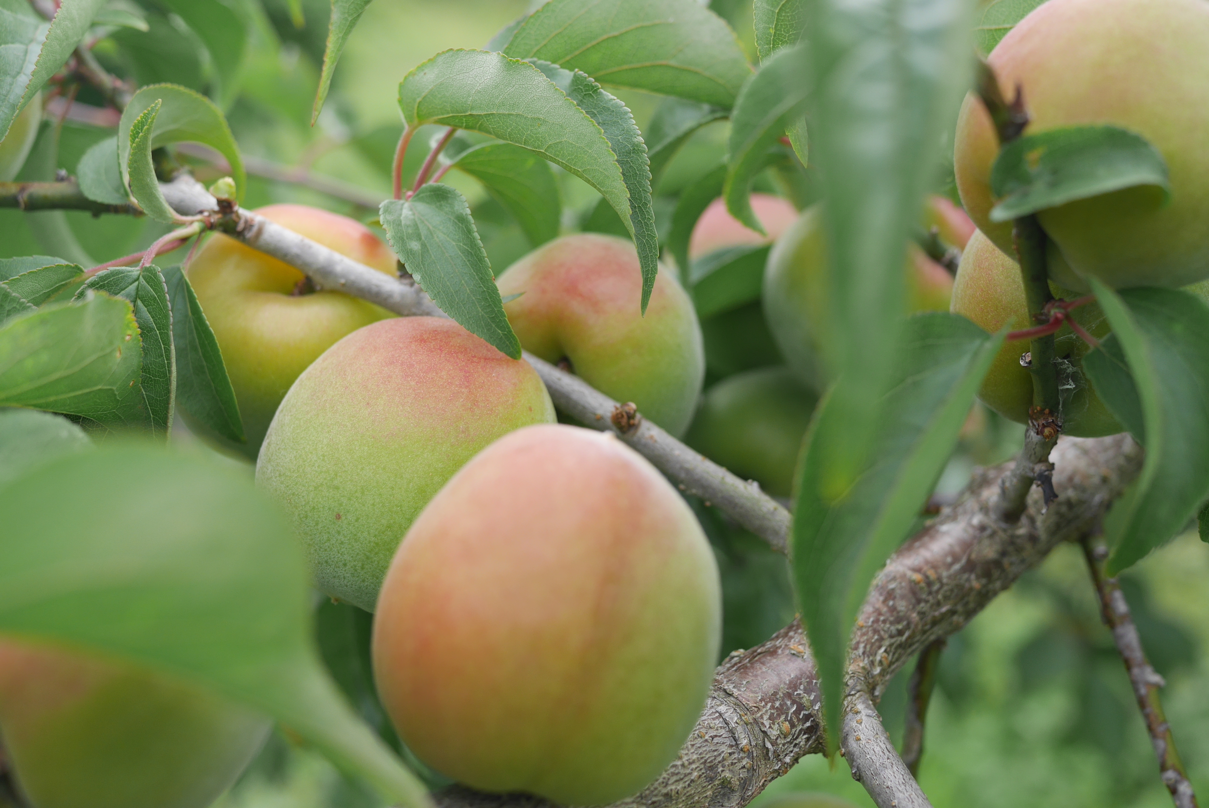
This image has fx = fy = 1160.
Check whether the distance from the camera to the thin branch in background at pixel (920, 703) exceeds 0.59 m. Reply YES or NO.
NO

Depth reading at the green leaf at pixel (882, 483)? (in m) Round it.
Approximately 0.14 m

Now determine: the spot at (658, 520) or the green and red fruit at pixel (387, 438), which is farther from the camera?
The green and red fruit at pixel (387, 438)

Estimate how far from the lens the spot at (838, 63) is. (in m) Round it.
Approximately 0.12 m

Estimate how far from the lens the spot at (853, 63) is. (in m) Round it.
Approximately 0.12 m

What's the range from the camera to the spot at (695, 658)? (in m) Round it.
Approximately 0.15 m

Q: distance between the green leaf at pixel (882, 483) and the green and red fruit at pixel (387, 438)? (in m) Round it.
Approximately 0.07 m

